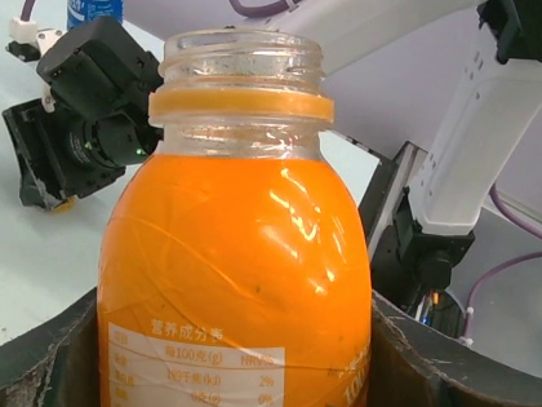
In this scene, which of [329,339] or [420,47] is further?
[420,47]

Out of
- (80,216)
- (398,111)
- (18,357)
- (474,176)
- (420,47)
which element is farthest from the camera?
(398,111)

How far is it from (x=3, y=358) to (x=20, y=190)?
0.49 meters

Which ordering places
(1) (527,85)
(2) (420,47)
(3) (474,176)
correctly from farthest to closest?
1. (2) (420,47)
2. (3) (474,176)
3. (1) (527,85)

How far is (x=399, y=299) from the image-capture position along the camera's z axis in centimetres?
58.0

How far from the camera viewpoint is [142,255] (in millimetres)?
90

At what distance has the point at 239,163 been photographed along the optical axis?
95 mm

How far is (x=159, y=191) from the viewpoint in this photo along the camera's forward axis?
93 mm

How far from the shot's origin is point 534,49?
0.34 meters

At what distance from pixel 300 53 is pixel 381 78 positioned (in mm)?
743

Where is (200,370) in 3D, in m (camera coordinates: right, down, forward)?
(-0.011, 0.027, 0.079)

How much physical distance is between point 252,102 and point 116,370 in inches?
2.20

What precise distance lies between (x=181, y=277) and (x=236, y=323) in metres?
0.01

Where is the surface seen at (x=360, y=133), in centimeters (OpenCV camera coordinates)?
(15.1, -11.8, 87.4)

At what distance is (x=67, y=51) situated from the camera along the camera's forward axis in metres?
0.37

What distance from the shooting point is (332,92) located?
85.0 centimetres

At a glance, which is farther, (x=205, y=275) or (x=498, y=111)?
(x=498, y=111)

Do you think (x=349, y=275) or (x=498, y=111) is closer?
(x=349, y=275)

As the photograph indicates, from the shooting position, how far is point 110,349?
0.09 m

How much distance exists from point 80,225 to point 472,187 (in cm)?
39.8

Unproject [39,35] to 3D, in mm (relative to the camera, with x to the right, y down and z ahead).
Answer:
(-203, -147, 433)

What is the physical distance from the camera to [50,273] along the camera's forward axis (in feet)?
1.62

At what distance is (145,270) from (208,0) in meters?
0.82
